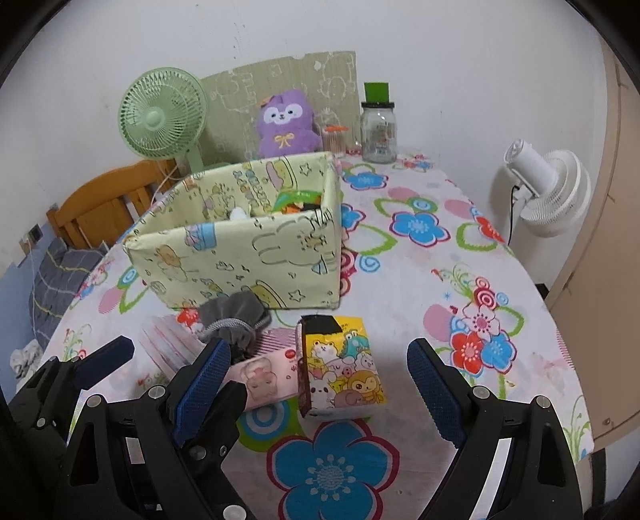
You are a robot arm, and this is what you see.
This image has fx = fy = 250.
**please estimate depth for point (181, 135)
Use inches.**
Roughly 15.4 inches.

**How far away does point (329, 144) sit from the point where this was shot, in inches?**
Roughly 20.6 inches.

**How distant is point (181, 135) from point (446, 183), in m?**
Roughly 0.534 metres.

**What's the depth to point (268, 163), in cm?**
Roughly 27.0 centimetres.

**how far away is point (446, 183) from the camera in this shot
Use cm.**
Roughly 39.6 centimetres.

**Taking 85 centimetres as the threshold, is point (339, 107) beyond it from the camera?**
No.

